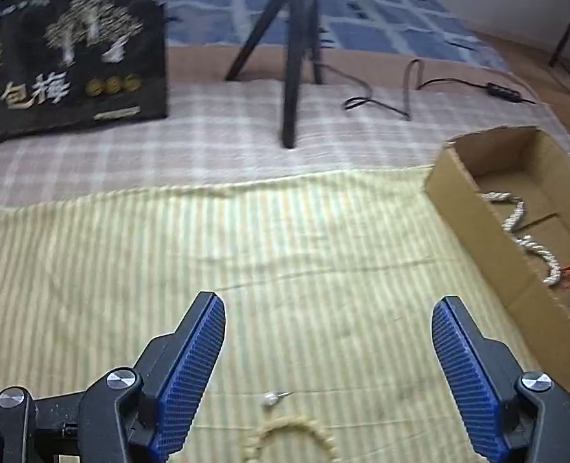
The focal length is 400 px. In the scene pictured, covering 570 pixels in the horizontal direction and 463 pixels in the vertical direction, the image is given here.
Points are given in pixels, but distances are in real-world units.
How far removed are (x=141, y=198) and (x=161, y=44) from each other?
153 mm

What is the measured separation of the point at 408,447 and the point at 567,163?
347 millimetres

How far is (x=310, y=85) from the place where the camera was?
0.475 metres

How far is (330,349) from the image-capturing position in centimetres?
27.1

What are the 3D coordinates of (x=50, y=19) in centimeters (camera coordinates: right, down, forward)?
(-23.0, -19.3, 29.1)

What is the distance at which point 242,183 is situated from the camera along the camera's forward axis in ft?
1.148

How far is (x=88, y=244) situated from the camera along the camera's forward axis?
0.964 feet

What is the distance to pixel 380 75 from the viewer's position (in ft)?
1.700

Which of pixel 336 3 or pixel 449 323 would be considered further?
pixel 336 3

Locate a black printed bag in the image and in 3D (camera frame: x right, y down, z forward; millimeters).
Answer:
(63, 57), at (-221, -162, 318)

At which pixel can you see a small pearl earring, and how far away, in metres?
[271, 398], 0.243 metres

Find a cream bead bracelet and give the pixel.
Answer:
(294, 461)

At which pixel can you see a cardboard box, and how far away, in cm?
(460, 199), 32.6 cm

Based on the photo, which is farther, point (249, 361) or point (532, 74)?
point (532, 74)

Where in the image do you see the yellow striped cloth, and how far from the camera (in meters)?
(66,283), 0.270 meters

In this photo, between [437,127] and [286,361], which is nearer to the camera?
[286,361]

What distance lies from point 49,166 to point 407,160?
369 millimetres

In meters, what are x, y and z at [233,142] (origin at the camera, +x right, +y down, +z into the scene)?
(-0.053, -0.089, 0.392)

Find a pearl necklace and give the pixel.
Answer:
(526, 240)

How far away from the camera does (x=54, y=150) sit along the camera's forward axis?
13.66 inches

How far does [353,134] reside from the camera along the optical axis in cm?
42.4

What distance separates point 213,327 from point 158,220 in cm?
22.6

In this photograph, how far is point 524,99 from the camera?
1.841 ft
